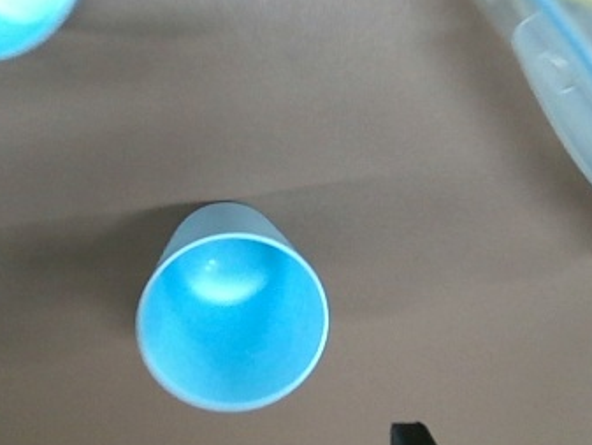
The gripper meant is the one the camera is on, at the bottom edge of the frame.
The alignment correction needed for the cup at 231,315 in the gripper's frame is 0.9 centimeters right and 3.0 centimeters down.
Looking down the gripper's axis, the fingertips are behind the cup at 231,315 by 18.7 centimeters.
